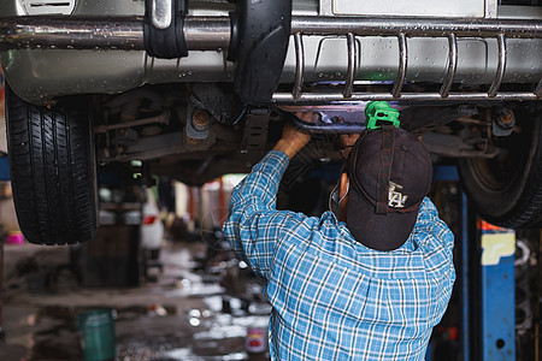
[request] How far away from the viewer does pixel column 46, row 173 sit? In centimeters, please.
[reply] The estimated depth of pixel column 46, row 173 from the camera is 218.4 cm.
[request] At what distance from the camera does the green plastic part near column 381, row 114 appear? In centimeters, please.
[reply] From the lens, the green plastic part near column 381, row 114 is about 190.5 cm away.
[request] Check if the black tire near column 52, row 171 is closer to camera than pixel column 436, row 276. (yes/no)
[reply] No
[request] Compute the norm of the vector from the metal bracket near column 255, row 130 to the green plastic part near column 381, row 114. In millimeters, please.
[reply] A string stretched from the metal bracket near column 255, row 130 to the green plastic part near column 381, row 114 would measure 391 mm.
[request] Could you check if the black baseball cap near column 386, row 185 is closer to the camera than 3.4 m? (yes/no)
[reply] Yes
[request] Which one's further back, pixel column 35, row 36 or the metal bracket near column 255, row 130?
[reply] When pixel column 35, row 36 and the metal bracket near column 255, row 130 are compared by camera distance, the farther is the metal bracket near column 255, row 130.
